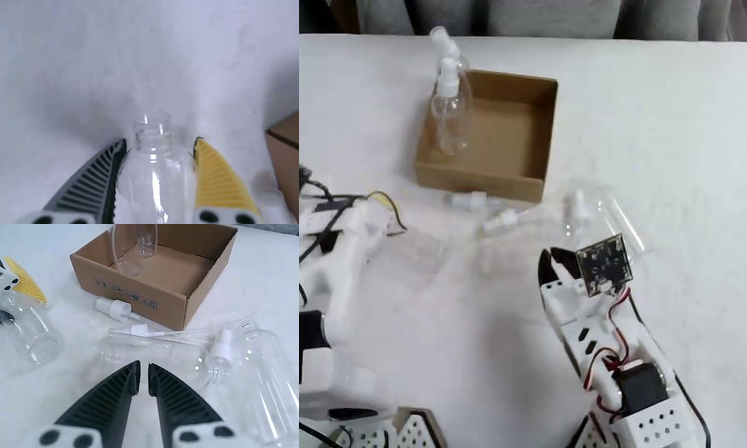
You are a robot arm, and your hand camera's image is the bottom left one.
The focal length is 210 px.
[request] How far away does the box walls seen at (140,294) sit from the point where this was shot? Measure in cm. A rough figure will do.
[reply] ~23 centimeters.
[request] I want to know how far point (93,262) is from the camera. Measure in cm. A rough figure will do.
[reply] ~24 centimeters.
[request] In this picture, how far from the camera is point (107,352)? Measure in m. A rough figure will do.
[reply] ~0.23 meters.
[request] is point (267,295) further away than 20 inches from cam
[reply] No.
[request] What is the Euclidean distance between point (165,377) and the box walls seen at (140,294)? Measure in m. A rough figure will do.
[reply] ~0.13 meters.
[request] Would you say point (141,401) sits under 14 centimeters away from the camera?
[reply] No.
